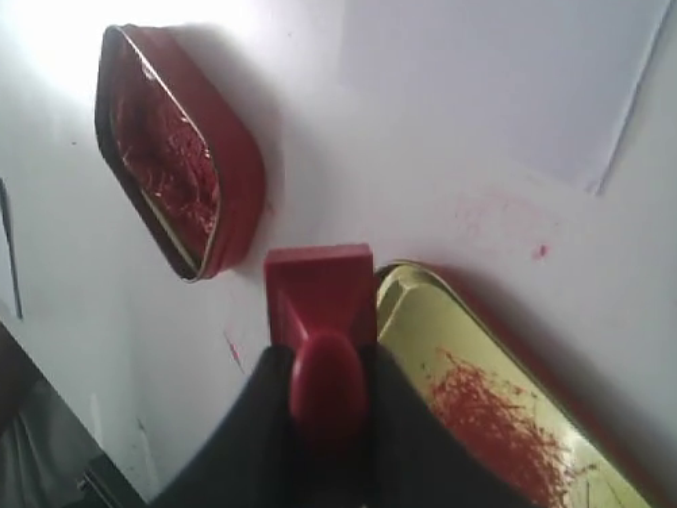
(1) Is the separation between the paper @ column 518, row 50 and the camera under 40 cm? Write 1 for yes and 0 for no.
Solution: 1
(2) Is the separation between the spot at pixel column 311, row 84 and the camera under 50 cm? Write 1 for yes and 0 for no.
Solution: 1
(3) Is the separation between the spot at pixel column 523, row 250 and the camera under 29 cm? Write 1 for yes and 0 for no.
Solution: 1
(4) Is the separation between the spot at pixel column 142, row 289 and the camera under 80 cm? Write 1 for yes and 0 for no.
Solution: 1
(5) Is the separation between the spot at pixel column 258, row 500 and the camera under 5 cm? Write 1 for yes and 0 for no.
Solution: 0
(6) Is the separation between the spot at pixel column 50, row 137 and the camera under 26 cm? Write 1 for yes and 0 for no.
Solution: 0
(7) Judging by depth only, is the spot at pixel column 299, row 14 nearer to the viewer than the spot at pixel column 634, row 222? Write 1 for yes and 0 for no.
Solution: 0
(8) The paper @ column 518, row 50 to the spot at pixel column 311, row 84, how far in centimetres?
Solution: 9.6
